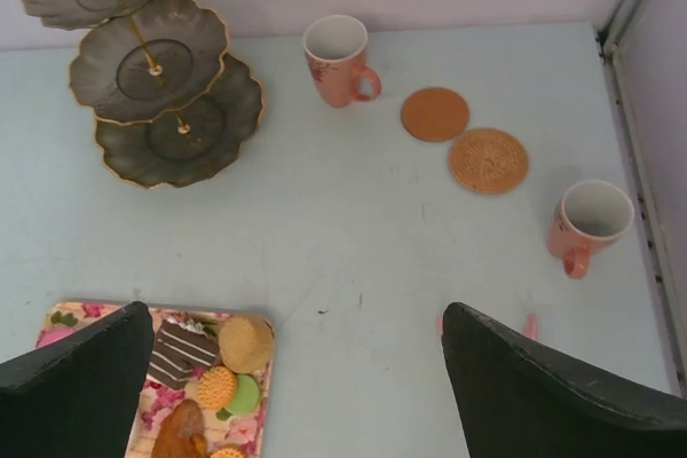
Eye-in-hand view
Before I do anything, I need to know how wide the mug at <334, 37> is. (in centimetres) around 7.3 cm
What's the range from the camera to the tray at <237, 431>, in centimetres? around 53.8 cm
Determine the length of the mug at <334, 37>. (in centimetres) around 11.0 cm
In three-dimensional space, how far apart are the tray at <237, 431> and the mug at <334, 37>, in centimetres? around 50.2 cm
